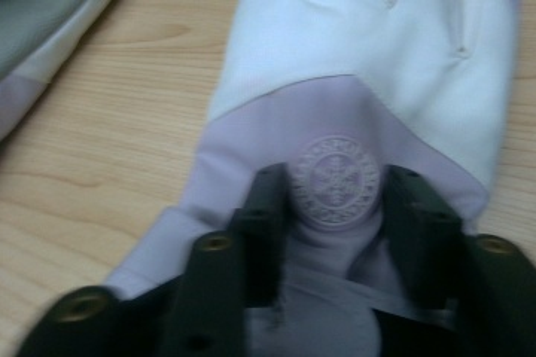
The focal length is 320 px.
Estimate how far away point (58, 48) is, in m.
0.164
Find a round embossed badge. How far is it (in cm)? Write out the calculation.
Position in the image: (335, 180)
Endpoints: (290, 187), (382, 174)
Span in the image = sqrt((382 - 290)**2 + (187 - 174)**2) = 93 px
Actual span ~ 2.7 cm
Depth = focal length * actual span / span in the image = 320 * 2.7 / 93 = 9.3 cm
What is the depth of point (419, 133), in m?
0.104
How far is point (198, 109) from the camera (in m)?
0.150
